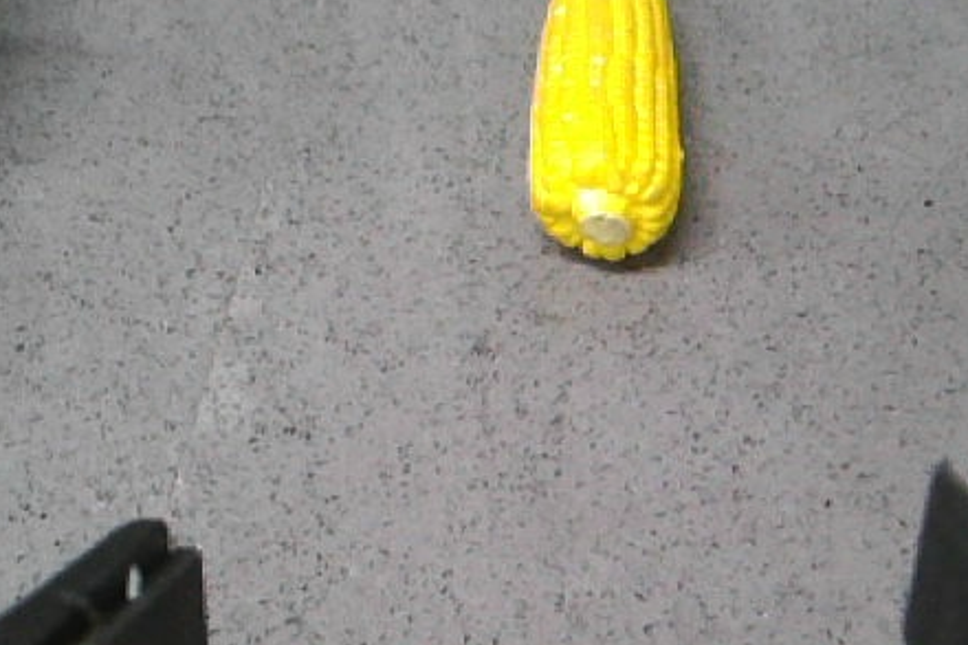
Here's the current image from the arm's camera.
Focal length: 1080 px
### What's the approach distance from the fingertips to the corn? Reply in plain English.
Looks like 23.5 centimetres.

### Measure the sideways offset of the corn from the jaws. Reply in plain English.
2.0 centimetres right to line up with the corn.

